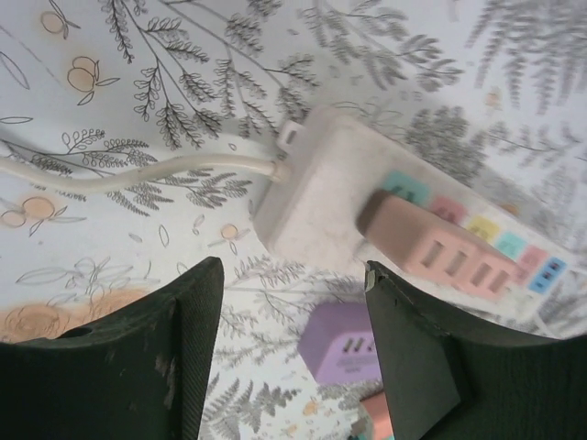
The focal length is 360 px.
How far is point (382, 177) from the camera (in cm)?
18.6
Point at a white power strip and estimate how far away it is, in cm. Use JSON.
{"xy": [339, 159], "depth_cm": 17.1}
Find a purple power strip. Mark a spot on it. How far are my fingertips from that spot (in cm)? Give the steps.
Where the fingertips would meet: at (293, 266), depth ~ 14.9 cm
Purple power strip: at (337, 343), depth ~ 23.7 cm
Forward = object depth - fingertip depth = 23.7 - 14.9 = 8.8 cm
Right of the fingertips ~ 3.0 cm
Down from the fingertips ~ 6.2 cm
Total distance = sqrt(forward**2 + right**2 + down**2) = sqrt(8.8**2 + 3.0**2 + 6.2**2) = 11.2 cm
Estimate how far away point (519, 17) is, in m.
0.212
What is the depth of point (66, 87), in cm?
14.2
